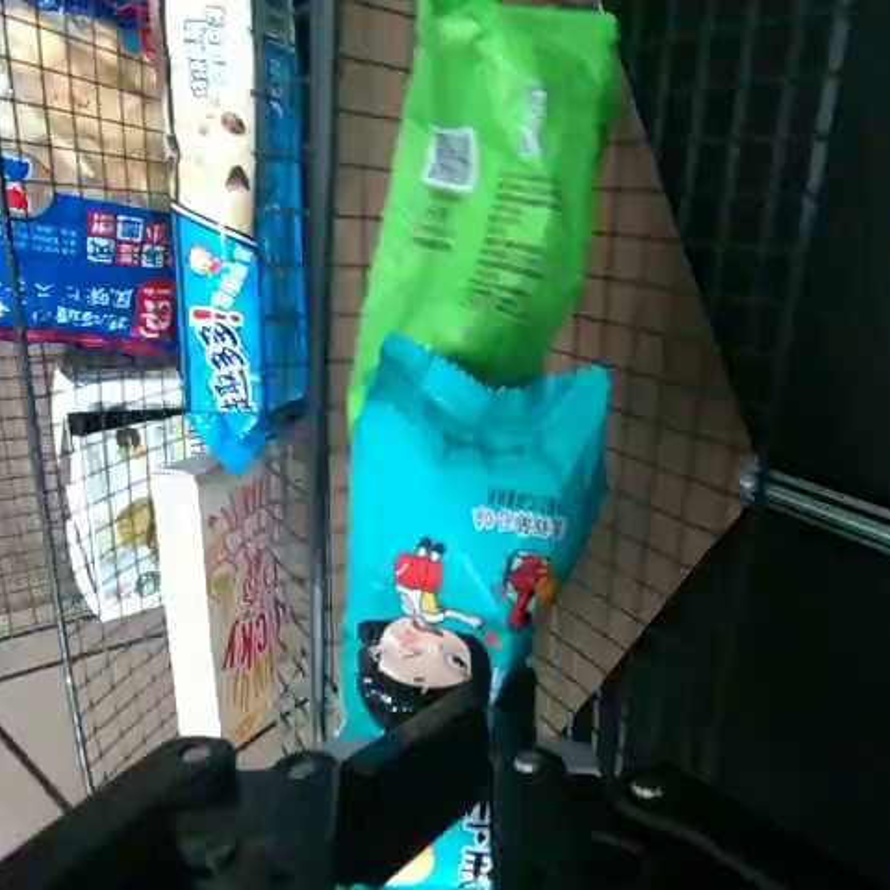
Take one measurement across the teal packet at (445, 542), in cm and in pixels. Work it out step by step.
Physical size ~ 5.0 cm
Opposite edges: (349, 538), (581, 549)
Apparent size = sqrt((581 - 349)**2 + (549 - 538)**2) = 232 px
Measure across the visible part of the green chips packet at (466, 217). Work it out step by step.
Physical size ~ 5.5 cm
Opposite edges: (386, 202), (588, 240)
Apparent size = sqrt((588 - 386)**2 + (240 - 202)**2) = 206 px
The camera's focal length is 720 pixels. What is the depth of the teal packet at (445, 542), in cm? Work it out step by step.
Distance from the camera = focal length * physical size / apparent size = 720 * 5.0 / 232 = 15.5 cm
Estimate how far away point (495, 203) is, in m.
0.177
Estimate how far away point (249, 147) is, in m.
0.293
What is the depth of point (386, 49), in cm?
53.2
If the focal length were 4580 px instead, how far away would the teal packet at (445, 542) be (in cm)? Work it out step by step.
Distance from the camera = focal length * physical size / apparent size = 4580 * 5.0 / 232 = 98.7 cm
